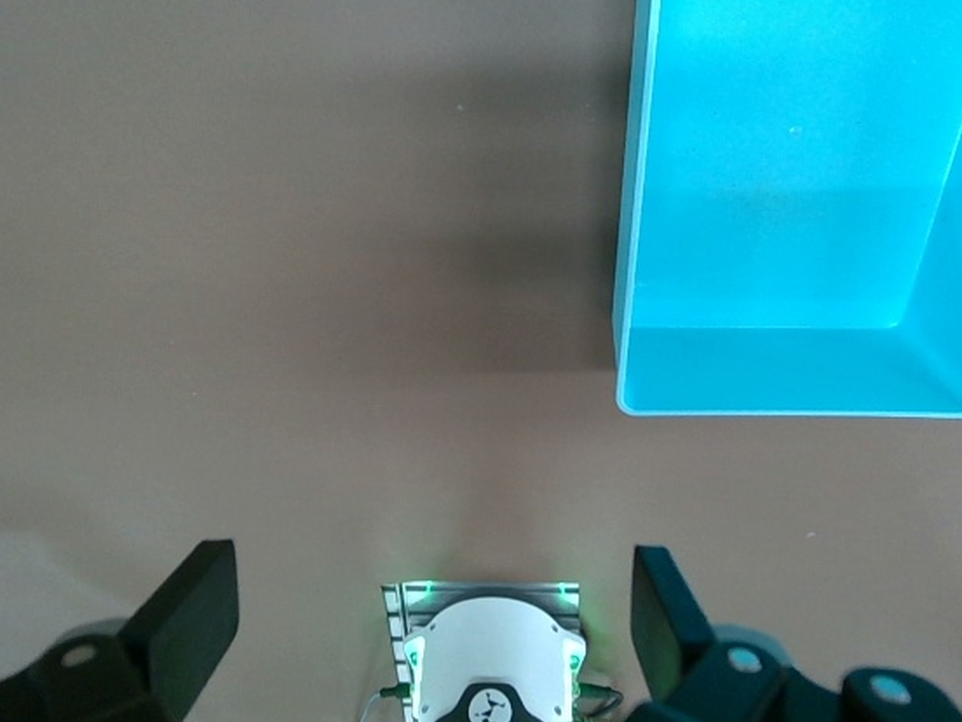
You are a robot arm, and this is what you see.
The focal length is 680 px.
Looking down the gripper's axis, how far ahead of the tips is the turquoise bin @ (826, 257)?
Roughly 0.332 m
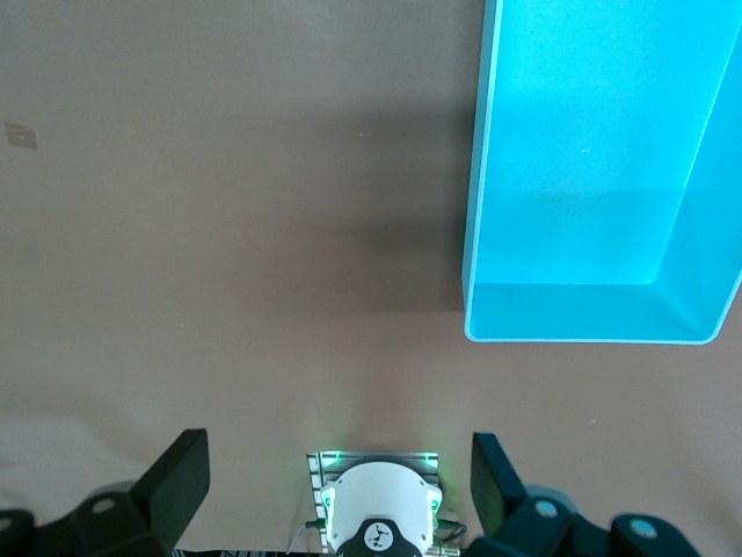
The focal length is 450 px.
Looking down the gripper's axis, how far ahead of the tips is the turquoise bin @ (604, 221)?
Roughly 0.323 m
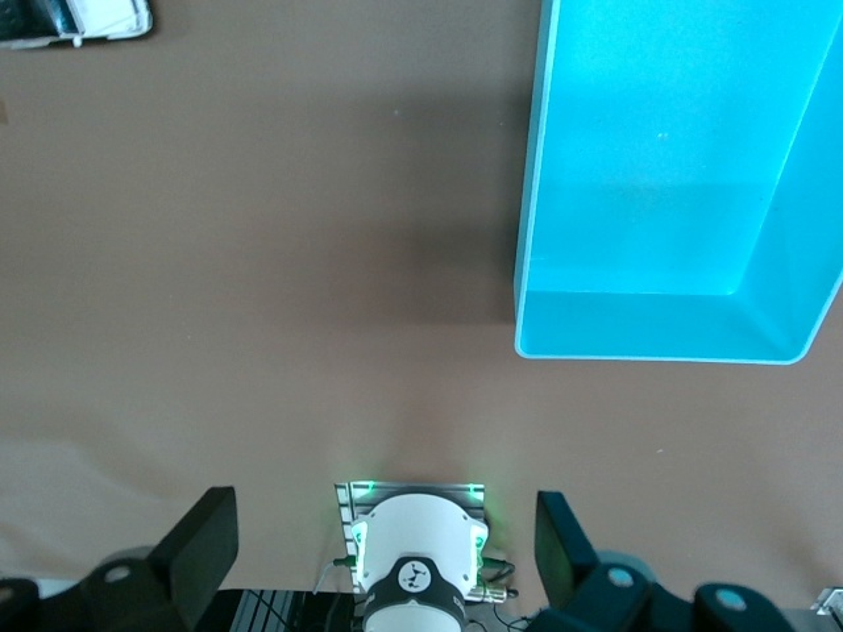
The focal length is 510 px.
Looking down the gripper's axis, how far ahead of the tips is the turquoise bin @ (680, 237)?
Roughly 0.319 m
